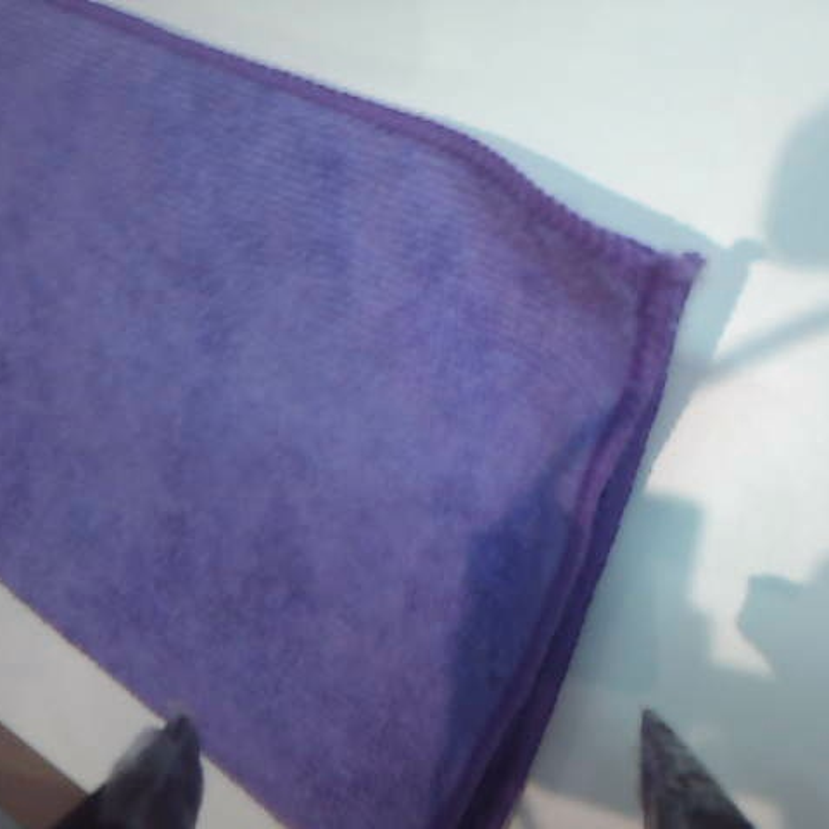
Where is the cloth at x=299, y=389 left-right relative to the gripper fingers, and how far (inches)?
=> 1.4 inches left
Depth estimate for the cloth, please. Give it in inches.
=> 6.6 inches
